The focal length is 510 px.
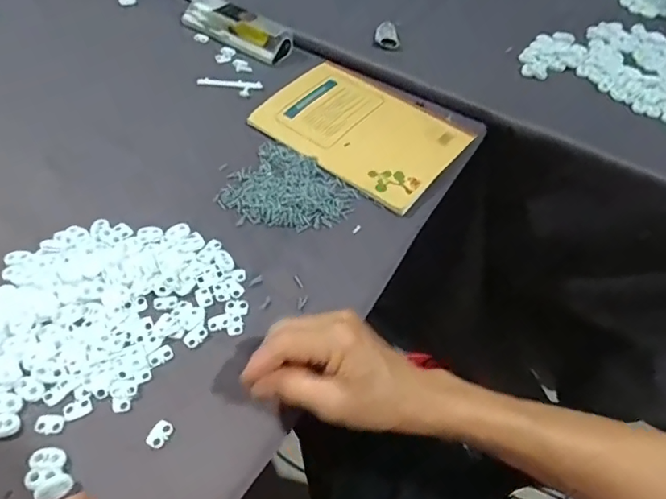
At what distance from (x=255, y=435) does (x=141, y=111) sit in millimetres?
400

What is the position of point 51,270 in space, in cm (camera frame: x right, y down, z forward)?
(-23.2, 1.7, 42.3)

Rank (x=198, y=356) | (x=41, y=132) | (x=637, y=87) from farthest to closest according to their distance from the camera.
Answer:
(x=637, y=87) > (x=41, y=132) > (x=198, y=356)

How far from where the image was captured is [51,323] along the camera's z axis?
394 mm

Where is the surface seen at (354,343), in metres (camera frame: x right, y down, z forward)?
(0.014, 0.059, 0.322)

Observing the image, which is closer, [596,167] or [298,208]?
[298,208]

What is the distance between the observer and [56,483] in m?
0.329

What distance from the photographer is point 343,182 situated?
1.691 feet

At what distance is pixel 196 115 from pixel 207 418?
354mm

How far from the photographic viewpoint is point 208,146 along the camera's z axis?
552mm

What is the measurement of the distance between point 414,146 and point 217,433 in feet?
1.113

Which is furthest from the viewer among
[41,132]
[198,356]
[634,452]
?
[41,132]

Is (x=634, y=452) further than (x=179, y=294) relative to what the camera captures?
No

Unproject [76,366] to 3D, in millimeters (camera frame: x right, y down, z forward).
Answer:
(-189, 86, 378)

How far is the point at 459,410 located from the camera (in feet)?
1.067

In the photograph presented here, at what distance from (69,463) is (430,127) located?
0.449m

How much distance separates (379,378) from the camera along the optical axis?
1.057ft

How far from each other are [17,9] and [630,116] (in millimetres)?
810

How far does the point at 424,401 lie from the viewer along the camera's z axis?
0.326 meters

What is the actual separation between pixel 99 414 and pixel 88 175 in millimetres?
257

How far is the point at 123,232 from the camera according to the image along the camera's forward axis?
1.522 feet

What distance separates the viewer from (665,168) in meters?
0.571
